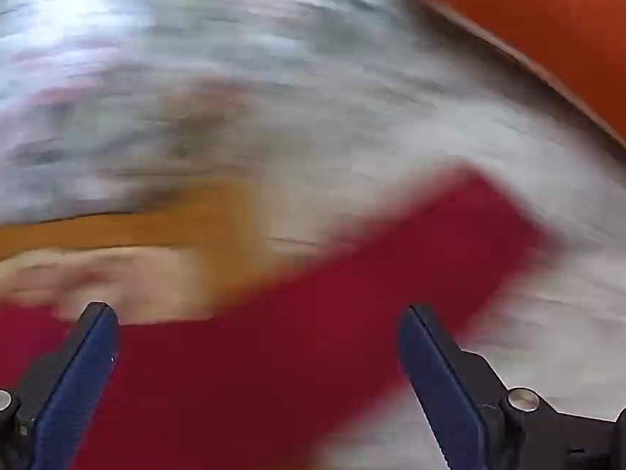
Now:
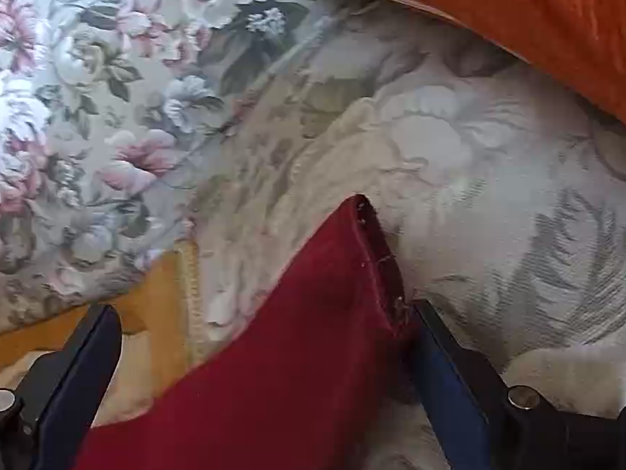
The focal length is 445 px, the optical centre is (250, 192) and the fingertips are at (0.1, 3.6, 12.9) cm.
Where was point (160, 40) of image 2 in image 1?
out of view
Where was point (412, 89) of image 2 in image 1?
[482, 102]
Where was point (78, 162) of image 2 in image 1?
[138, 76]
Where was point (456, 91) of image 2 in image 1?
[519, 114]
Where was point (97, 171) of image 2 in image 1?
[157, 89]
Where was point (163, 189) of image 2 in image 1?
[222, 122]
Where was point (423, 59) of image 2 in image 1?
[487, 84]
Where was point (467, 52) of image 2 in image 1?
[515, 85]
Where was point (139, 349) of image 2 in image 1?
[183, 262]
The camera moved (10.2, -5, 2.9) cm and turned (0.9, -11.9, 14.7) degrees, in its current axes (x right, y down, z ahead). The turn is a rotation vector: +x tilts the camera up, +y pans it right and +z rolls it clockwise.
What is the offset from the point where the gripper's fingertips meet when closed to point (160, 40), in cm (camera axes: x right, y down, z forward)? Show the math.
In image 1: out of view, so can't triangulate
Estimated depth ≈ 32.0 cm
Right of the camera ≈ -6.9 cm
Down from the camera ≈ -11.6 cm
Offset = (right, down, depth) - fingertips = (-6.9, -11.6, 32.0) - (0.1, 3.6, 12.9) = (-7.0, -15.2, 19.1) cm
Between the fingers? no
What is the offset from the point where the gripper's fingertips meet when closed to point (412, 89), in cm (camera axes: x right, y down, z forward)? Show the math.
In image 1: (482, 102)
Lens distortion: too large to triangulate
Estimated depth ≈ 19.6 cm
Right of the camera ≈ 7.6 cm
Down from the camera ≈ -4.8 cm
Offset = (right, down, depth) - fingertips = (7.6, -4.8, 19.6) - (0.1, 3.6, 12.9) = (7.5, -8.4, 6.7) cm
Between the fingers? no
